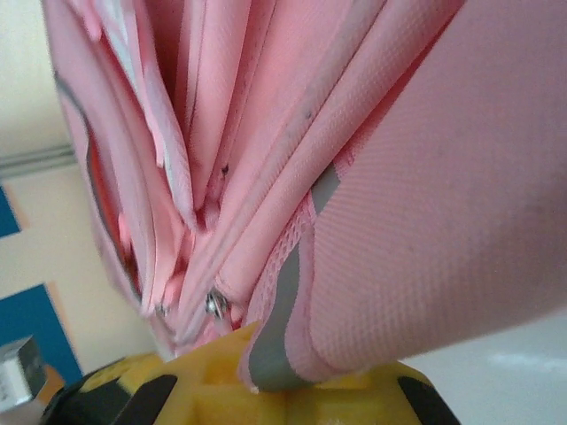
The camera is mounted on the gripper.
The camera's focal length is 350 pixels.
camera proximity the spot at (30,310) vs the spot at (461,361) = spot at (461,361)
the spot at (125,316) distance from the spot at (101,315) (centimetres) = 4.6
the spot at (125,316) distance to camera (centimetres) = 72.3
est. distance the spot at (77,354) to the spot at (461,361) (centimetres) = 72.9
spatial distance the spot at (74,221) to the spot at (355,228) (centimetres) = 79.2
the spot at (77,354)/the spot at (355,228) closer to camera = spot at (355,228)
